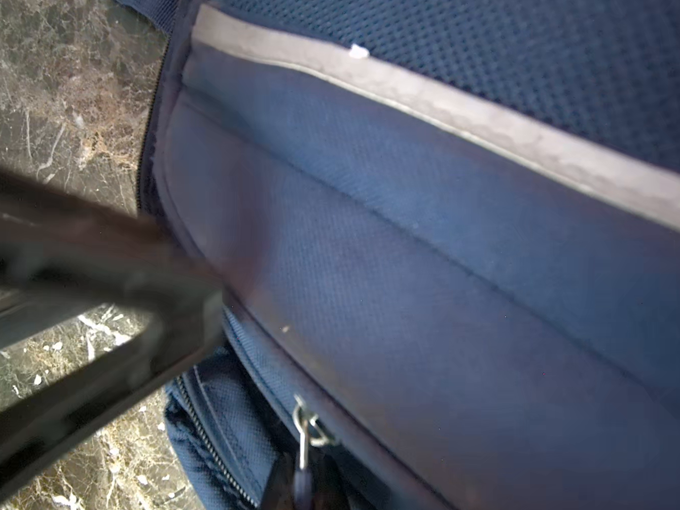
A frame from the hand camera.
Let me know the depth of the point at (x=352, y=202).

~7.3 cm

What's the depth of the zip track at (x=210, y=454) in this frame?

~11.3 cm

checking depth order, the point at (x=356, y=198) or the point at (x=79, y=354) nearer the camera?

The point at (x=356, y=198)

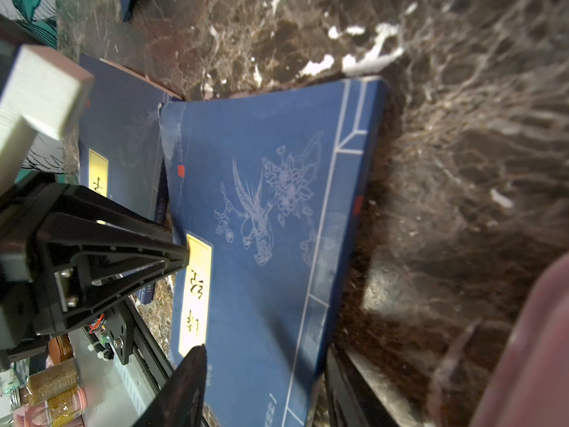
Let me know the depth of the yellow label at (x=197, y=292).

~15.6 cm

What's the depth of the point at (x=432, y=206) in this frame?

~8.4 cm

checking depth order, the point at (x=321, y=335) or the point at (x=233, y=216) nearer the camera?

The point at (x=321, y=335)

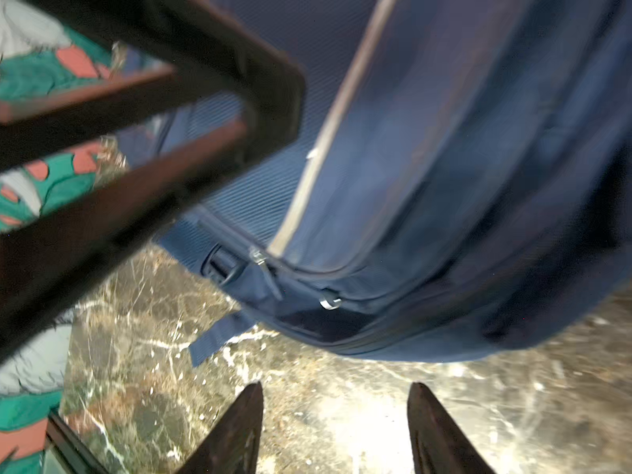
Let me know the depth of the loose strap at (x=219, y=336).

~28.4 cm

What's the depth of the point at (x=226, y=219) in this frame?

~18.2 cm

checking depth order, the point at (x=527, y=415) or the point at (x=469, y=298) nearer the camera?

The point at (x=469, y=298)

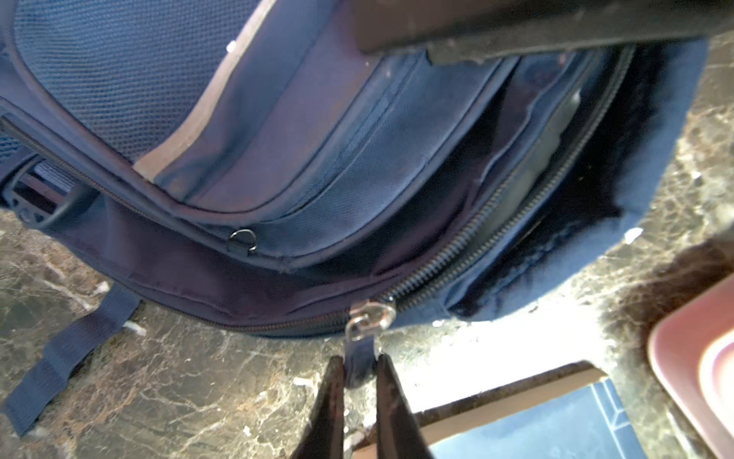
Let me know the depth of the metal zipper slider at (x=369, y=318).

~8.0 cm

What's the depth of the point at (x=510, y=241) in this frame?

~9.0 cm

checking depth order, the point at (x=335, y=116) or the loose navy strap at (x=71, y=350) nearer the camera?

The point at (x=335, y=116)

